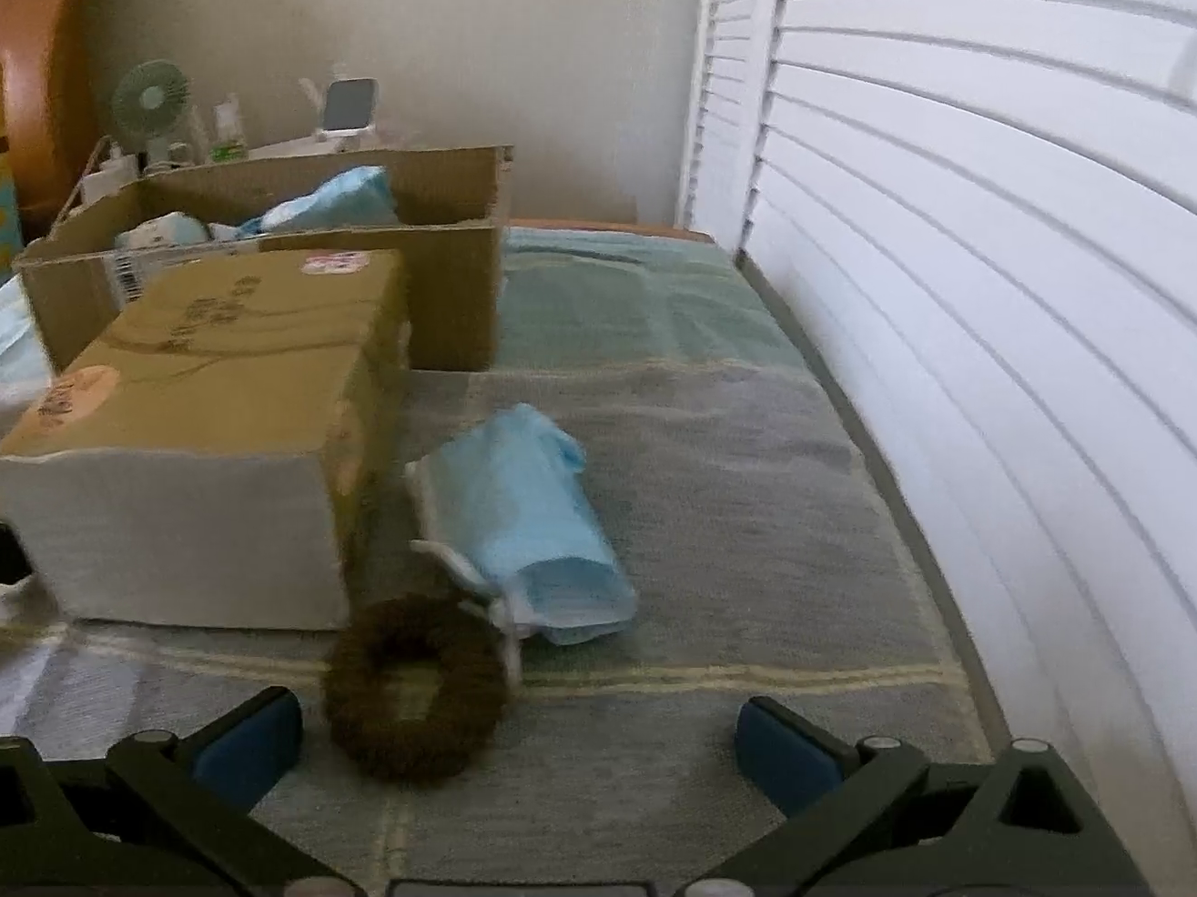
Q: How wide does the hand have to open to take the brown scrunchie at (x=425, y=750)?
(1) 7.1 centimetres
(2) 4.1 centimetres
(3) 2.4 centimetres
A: 2
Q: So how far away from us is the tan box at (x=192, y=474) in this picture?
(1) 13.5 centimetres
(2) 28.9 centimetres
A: 1
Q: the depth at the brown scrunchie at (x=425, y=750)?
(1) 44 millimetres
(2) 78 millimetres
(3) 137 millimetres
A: 3
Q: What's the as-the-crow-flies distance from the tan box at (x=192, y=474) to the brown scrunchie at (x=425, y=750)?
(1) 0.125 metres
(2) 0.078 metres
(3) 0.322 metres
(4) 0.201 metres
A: 2
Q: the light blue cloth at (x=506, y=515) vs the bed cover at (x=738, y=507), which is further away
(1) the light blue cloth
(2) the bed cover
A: 2
